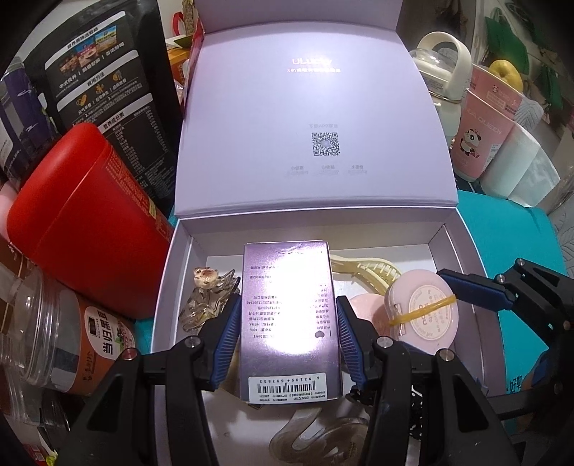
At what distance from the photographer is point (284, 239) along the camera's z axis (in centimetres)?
16.8

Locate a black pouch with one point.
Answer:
(107, 90)

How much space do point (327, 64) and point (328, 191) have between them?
0.397ft

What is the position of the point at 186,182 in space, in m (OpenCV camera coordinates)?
(-0.073, -0.044, 0.145)

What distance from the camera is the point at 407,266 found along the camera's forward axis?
0.172m

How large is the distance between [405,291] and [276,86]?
17.2cm

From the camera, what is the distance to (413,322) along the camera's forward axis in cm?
9.9

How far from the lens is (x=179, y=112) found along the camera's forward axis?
6.50 inches

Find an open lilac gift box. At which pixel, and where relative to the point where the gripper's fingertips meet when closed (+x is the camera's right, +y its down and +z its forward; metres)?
[168,287], offset (-0.076, -0.006, -0.004)

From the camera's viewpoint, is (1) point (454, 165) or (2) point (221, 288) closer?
(2) point (221, 288)

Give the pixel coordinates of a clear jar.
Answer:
(61, 341)

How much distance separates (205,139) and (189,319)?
0.424 ft

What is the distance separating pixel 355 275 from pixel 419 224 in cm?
6.9

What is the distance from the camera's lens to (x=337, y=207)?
0.142m

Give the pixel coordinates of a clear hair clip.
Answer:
[208, 298]

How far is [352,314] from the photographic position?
0.097 meters

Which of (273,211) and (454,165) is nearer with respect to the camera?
(273,211)

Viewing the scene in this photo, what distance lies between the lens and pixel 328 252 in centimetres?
12.8

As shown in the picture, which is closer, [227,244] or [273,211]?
[273,211]

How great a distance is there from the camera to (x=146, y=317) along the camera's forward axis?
0.158 metres

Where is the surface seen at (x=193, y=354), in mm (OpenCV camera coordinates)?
(-35, 42, 70)

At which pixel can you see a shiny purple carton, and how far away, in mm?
(288, 315), 107 mm

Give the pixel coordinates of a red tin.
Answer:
(89, 229)
